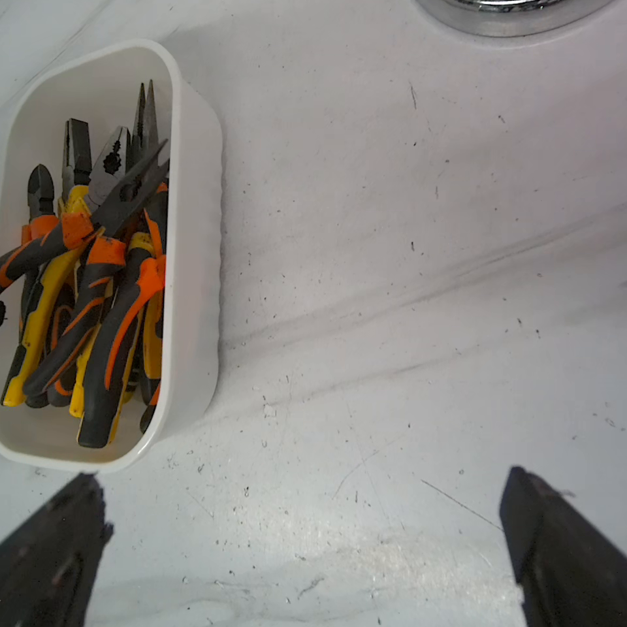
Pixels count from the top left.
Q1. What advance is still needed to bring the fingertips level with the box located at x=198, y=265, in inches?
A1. 6.7

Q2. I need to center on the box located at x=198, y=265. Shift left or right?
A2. left

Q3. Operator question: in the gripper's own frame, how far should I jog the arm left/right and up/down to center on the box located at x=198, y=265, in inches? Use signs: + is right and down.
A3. (-2.6, 1.5)

